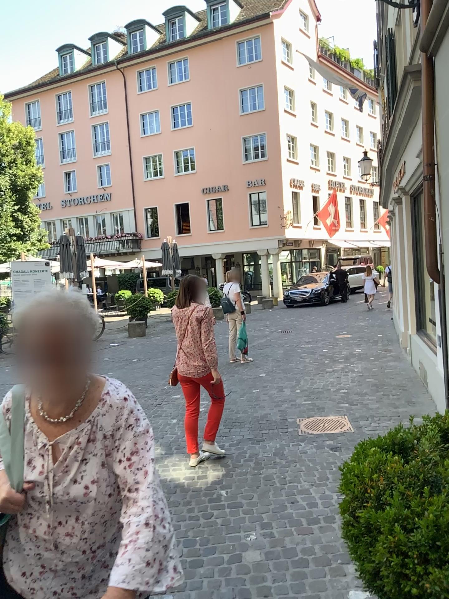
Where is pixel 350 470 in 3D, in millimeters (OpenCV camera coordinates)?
(344, 474, 1371)

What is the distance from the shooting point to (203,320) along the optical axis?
164 inches

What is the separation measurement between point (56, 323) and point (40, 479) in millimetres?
430

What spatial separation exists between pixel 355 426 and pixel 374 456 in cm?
347

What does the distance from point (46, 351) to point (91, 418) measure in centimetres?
23

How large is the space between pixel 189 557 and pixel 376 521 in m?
1.97

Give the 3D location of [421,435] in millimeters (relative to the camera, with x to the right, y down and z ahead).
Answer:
(575, 404, 1468)

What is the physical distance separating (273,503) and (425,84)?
3678 millimetres

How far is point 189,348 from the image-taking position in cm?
416

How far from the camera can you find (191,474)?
4.02 metres

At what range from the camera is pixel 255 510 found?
3.28 meters

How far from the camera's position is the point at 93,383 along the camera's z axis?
1370 millimetres

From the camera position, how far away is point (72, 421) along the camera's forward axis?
1327 mm

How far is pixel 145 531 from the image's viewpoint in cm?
127

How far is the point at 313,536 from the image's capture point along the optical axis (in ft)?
9.51

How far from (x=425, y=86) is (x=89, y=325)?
13.7ft

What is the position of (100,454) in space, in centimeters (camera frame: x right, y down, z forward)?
(-33, 41, 130)

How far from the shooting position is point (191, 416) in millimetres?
4273
